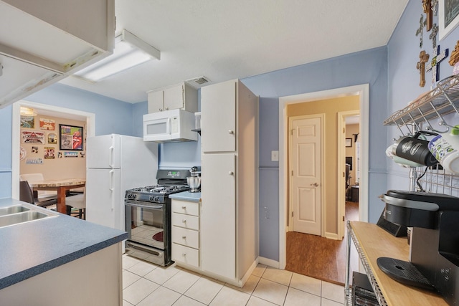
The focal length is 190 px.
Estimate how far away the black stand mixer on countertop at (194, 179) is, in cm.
248.2
